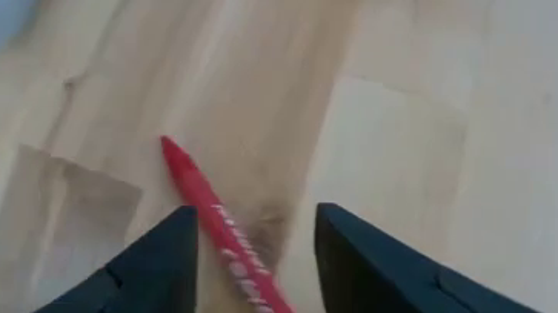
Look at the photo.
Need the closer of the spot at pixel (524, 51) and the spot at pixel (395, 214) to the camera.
The spot at pixel (395, 214)
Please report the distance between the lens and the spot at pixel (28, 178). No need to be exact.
0.14 metres
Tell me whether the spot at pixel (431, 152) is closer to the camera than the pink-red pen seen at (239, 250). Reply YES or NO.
NO
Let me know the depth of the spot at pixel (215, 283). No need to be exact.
0.14 metres
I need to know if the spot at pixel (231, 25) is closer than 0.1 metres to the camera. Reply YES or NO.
NO
